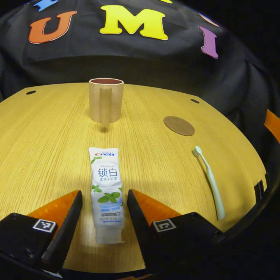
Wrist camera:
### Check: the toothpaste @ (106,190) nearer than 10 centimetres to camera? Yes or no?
No.

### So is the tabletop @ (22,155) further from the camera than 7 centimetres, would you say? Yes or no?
Yes.

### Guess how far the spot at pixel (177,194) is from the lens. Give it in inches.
6.6

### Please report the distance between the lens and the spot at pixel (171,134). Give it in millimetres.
289

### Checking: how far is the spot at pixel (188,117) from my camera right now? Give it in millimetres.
399

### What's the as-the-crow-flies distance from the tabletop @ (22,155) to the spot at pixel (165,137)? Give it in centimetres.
29.4

